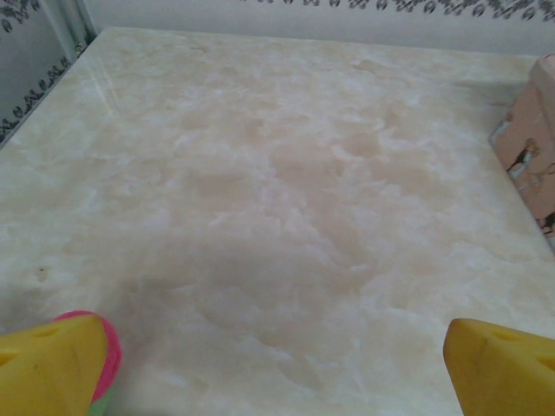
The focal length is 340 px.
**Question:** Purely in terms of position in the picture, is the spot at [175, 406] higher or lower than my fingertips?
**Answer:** Lower.

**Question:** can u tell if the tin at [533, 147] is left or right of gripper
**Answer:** Right.

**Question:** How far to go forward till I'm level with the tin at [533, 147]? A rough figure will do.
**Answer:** 0.21 m.

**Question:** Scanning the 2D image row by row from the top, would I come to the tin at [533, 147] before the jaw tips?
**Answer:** Yes.

